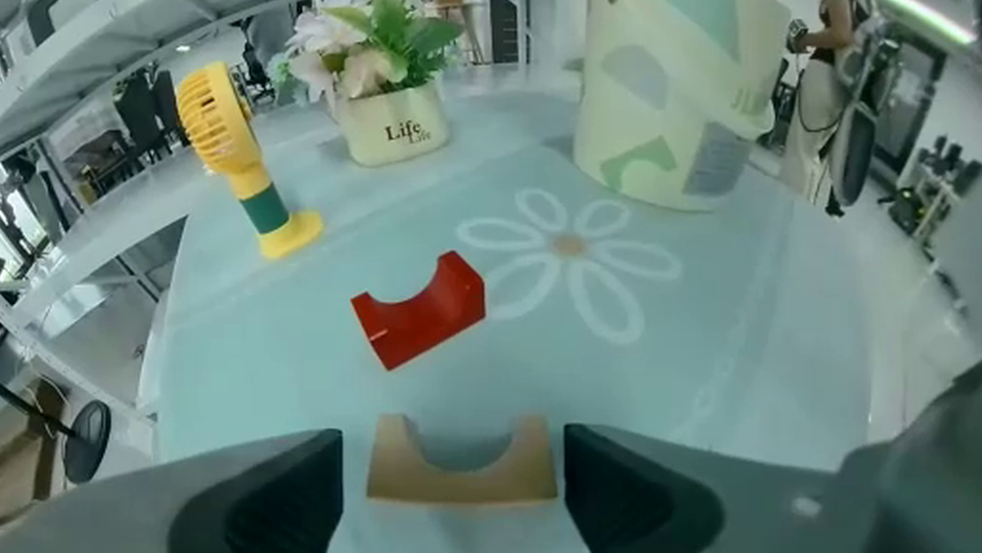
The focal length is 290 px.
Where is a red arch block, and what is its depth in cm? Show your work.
Location: (418, 312)
Edge pixels: (365, 337), (483, 278)
Apparent span = √((483 − 365)² + (337 − 278)²) = 132 px
Physical span ≈ 6.2 cm
Distance from the camera = focal length × physical span ÷ apparent span = 290 × 6.2 ÷ 132 = 13.6 cm
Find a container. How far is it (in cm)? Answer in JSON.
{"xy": [680, 88], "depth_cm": 14.9}
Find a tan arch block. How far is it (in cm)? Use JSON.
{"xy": [464, 486], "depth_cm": 7.6}
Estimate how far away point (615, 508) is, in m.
0.055
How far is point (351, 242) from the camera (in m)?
0.219
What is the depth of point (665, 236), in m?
0.193
